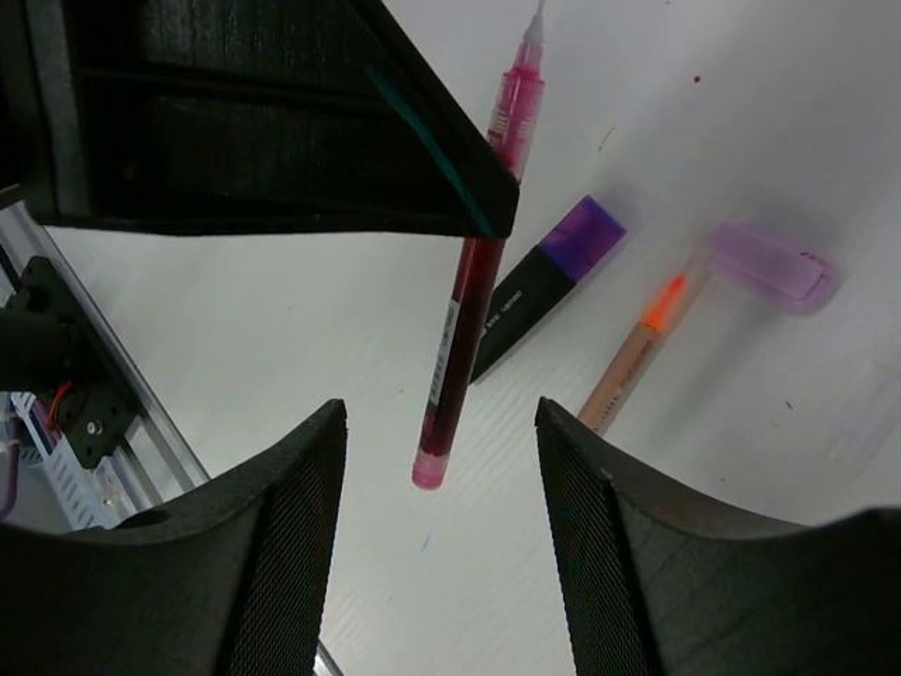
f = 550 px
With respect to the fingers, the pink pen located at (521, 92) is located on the right.
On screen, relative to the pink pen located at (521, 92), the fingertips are lower.
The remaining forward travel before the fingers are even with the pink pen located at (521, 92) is 29 mm.
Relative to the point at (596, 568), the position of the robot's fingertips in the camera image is higher.
